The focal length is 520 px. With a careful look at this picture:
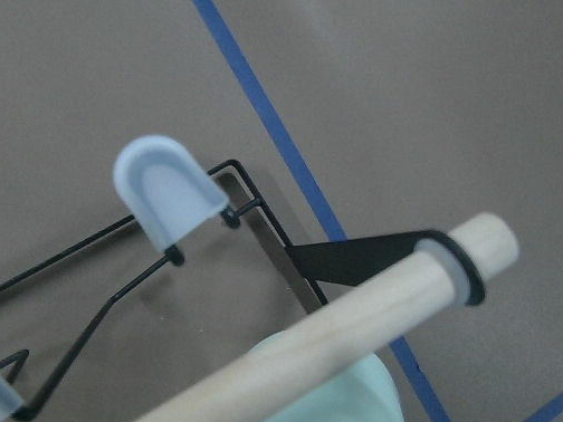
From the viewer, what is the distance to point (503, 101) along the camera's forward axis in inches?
12.88

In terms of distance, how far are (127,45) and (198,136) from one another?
0.06 m

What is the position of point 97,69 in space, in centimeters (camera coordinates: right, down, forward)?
(-9.9, -7.6, 28.2)

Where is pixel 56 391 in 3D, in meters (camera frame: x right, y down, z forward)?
(-0.114, 0.091, 0.257)

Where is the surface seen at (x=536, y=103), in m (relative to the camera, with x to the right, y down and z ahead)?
(0.161, -0.068, 0.332)

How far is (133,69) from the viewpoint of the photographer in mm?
286

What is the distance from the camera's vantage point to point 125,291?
26.8 centimetres

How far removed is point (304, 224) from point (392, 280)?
0.603ft

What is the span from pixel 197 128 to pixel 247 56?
52 millimetres

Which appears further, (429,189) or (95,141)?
(429,189)

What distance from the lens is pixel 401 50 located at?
0.32 meters

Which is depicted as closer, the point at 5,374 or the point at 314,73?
the point at 5,374

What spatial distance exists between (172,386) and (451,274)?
20.0 cm

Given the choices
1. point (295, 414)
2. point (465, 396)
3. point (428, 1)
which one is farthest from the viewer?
point (428, 1)

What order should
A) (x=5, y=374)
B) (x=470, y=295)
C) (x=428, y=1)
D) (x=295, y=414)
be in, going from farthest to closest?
(x=428, y=1)
(x=5, y=374)
(x=295, y=414)
(x=470, y=295)

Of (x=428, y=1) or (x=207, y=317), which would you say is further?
(x=428, y=1)

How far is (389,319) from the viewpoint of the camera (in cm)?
10.7

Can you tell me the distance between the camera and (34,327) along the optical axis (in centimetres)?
26.0

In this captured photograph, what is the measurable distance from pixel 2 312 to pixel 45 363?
0.03 meters

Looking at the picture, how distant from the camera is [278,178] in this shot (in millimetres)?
294

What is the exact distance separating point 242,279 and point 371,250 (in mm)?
141

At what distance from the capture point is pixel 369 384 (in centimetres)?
16.3

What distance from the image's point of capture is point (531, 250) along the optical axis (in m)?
0.32
